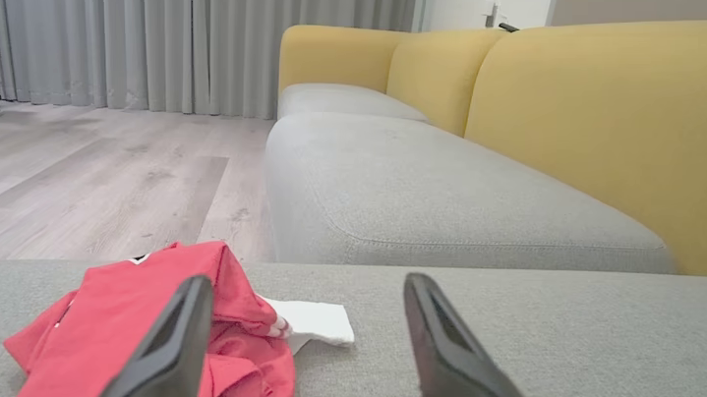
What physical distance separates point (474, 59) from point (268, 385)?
1.657m

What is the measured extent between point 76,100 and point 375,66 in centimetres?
219.7

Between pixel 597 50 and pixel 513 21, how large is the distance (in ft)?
3.658

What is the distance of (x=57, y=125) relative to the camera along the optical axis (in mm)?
2674

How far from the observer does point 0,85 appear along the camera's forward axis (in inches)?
128.27

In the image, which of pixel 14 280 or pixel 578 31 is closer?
pixel 14 280

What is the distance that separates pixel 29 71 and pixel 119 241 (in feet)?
9.005

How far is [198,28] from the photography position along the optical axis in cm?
340.6

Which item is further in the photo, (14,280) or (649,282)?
(649,282)

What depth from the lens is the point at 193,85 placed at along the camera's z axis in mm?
3506

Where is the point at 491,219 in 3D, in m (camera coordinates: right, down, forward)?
(0.196, 0.032, 0.715)

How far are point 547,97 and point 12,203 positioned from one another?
1.611 metres

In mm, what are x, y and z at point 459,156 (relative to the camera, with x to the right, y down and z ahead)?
(221, -85, 1054)

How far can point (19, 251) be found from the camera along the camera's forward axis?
115.8 centimetres

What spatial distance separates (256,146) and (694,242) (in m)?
2.180

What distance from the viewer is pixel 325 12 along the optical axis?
3537 mm

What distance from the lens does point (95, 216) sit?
144.9 centimetres

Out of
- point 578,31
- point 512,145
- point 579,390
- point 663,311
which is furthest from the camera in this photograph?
point 512,145

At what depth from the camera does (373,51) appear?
9.182ft

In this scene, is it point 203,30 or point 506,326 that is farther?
point 203,30

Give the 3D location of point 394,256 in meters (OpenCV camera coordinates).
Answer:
(0.054, 0.078, 0.642)

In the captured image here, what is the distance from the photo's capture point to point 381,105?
2070 millimetres

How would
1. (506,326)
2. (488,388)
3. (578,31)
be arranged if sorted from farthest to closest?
(578,31) > (506,326) > (488,388)
